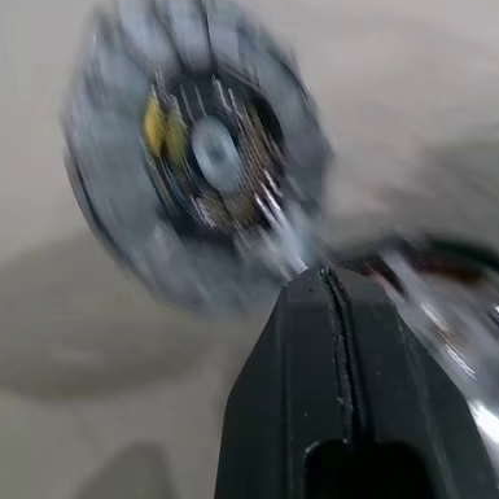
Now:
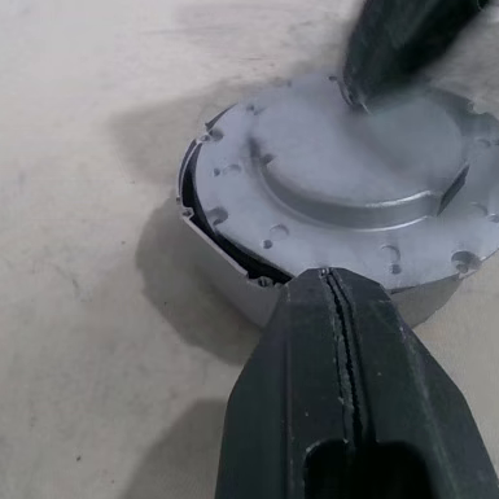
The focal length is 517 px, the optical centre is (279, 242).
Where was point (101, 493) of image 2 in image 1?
out of view
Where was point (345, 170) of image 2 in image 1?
hidden
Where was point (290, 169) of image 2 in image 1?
hidden
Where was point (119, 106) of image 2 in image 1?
hidden
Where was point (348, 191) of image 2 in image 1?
hidden
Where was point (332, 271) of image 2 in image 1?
on the gripper
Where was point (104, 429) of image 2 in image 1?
out of view
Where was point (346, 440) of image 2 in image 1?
on the gripper
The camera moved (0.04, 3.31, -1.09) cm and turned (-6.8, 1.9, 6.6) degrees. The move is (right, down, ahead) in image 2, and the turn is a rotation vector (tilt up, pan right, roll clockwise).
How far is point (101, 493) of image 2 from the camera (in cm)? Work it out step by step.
In image 1: out of view, so can't triangulate
Depth by eye: about 12.3 cm
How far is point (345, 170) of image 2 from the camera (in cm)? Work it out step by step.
In image 1: hidden, so can't triangulate
Depth by eye: about 12.6 cm
